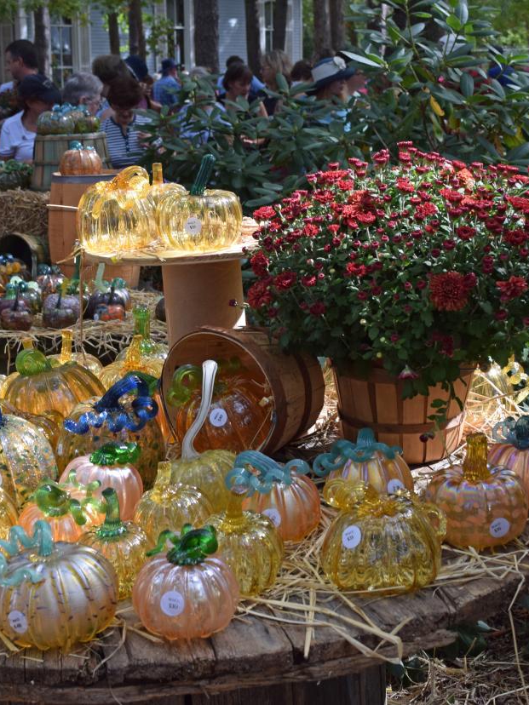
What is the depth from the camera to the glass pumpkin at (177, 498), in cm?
218.0
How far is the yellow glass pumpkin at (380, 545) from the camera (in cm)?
204.1
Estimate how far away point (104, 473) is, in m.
2.357
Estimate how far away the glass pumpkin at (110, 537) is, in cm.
207.2
